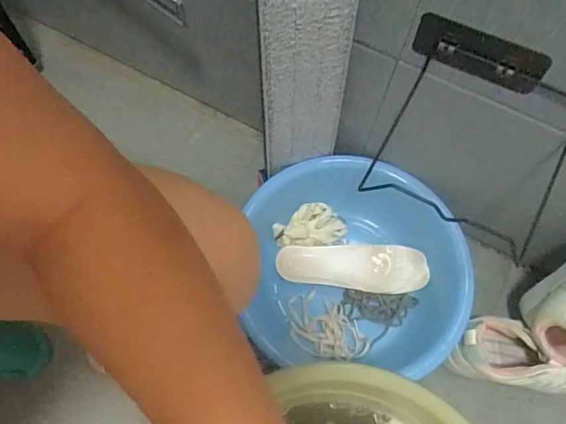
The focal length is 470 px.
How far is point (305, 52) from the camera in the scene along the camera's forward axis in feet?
1.684

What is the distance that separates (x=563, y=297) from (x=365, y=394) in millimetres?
285

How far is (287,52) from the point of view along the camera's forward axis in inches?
19.85

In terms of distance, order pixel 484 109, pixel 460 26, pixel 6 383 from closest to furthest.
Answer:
pixel 460 26 → pixel 484 109 → pixel 6 383

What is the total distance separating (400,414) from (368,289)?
7.91 inches

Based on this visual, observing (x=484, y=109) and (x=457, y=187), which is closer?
(x=484, y=109)

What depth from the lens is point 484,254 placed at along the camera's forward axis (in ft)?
2.499

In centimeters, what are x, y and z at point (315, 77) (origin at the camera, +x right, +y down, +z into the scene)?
(3.9, -15.9, 55.4)

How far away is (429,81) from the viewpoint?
0.558 meters

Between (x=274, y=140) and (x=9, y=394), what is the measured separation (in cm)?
49.8

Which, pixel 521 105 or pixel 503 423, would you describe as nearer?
pixel 521 105

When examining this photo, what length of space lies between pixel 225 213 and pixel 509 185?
18.16 inches

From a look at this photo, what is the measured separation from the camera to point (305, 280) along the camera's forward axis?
28.28 inches

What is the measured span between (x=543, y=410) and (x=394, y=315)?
24.3cm

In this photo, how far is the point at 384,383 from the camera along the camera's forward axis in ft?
1.727

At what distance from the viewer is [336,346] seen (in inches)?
26.78

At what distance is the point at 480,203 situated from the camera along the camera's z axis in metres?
0.687

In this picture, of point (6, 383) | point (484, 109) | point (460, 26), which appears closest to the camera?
point (460, 26)

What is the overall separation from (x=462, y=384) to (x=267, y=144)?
444mm

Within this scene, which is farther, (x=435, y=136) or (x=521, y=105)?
(x=435, y=136)

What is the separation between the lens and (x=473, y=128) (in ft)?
1.950

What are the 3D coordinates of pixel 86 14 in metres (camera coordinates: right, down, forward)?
(-0.329, -0.330, 0.785)

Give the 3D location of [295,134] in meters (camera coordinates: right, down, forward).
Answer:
(0.018, -0.106, 0.641)
